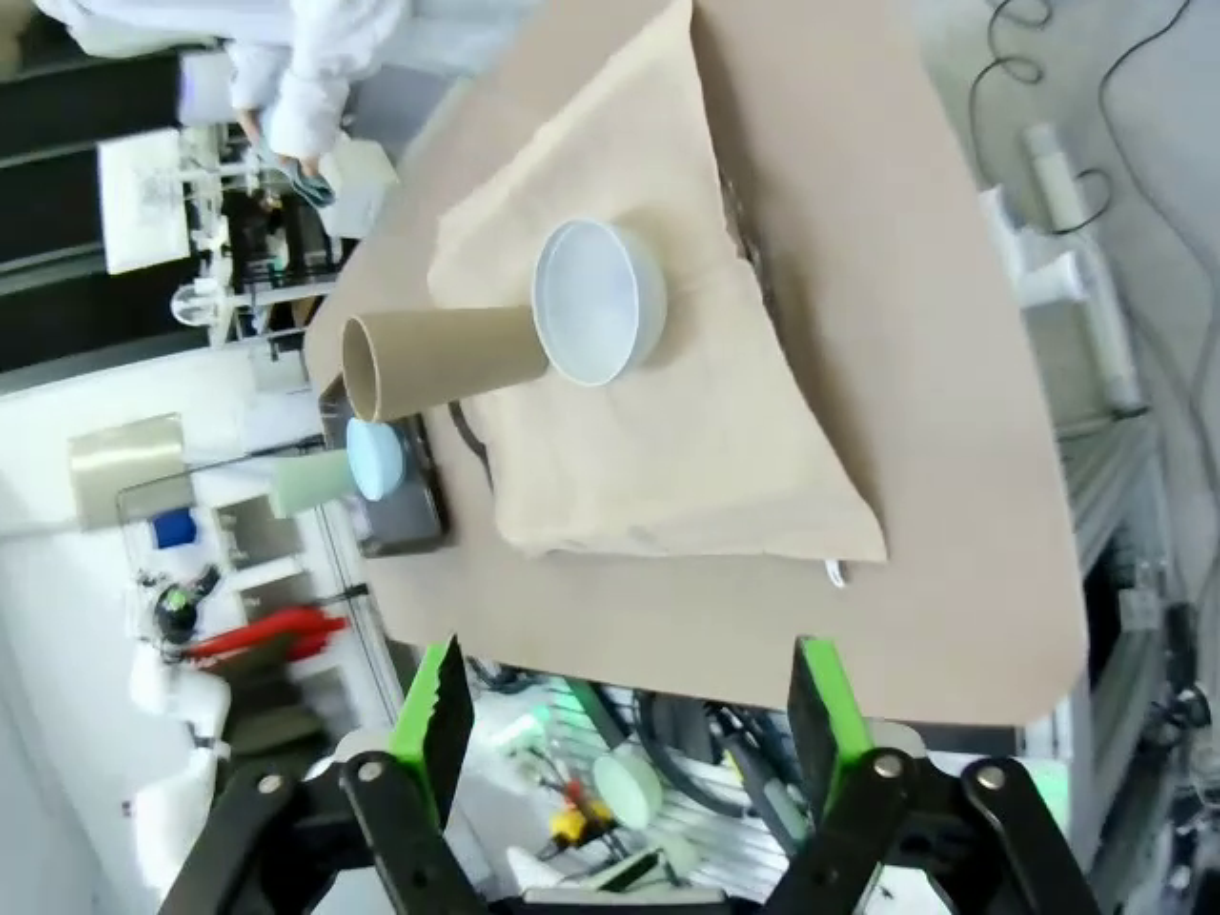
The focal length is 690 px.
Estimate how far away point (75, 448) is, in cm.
340.5
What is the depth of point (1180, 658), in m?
0.747
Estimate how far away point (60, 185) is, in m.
3.396
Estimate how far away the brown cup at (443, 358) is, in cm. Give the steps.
True size ≈ 7.3 cm
Opposite edges: (436, 308), (449, 401)
Apparent size = √((449 − 436)² + (401 − 308)²) = 94 px
Depth = focal length × true size / apparent size = 690 × 7.3 / 94 = 53.6 cm
